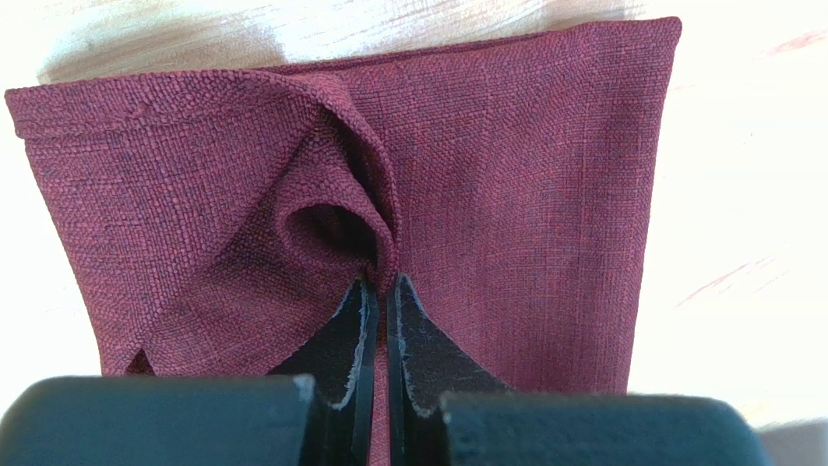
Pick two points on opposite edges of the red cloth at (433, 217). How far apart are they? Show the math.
Actual size ≈ 16.5 cm
Edges: (63, 241), (649, 204)
Size in pixels = √((649 − 63)² + (241 − 204)²) = 587 px
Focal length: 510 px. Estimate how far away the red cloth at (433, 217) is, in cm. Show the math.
Distance from the camera = focal length × actual size / size in pixels = 510 × 16.5 / 587 = 14.3 cm
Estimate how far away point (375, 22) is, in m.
0.130
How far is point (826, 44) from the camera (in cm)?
18.4
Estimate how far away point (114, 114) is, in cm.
10.0
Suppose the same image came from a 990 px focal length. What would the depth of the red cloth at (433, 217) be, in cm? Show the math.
Distance from the camera = focal length × actual size / size in pixels = 990 × 16.5 / 587 = 27.8 cm
